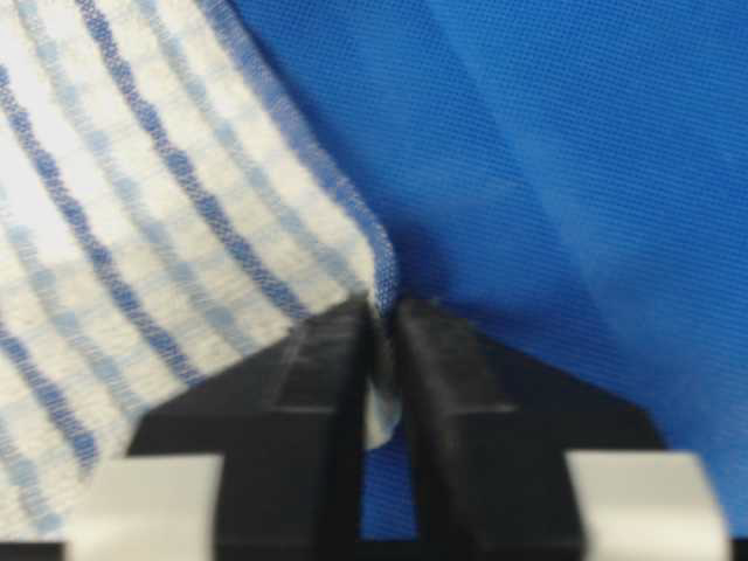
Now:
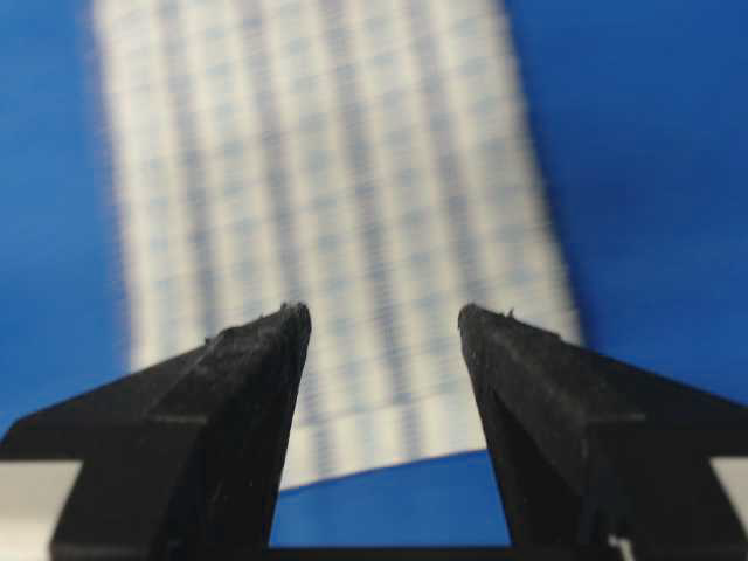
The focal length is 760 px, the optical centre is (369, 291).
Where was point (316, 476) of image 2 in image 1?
out of view
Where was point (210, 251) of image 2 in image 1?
out of view
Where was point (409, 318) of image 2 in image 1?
out of view
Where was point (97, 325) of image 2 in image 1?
out of view
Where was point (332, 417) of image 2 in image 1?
out of view
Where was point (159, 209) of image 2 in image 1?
out of view
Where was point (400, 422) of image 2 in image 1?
out of view
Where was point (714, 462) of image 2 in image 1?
on the gripper
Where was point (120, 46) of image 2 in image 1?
out of view
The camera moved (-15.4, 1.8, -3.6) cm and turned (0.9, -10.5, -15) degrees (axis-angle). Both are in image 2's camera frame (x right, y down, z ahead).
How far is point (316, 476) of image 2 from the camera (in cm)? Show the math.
Same point in image 1: out of view, so can't triangulate
Depth ≈ 23.4 cm
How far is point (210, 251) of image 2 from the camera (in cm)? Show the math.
Same point in image 1: out of view, so can't triangulate
Depth ≈ 25.1 cm
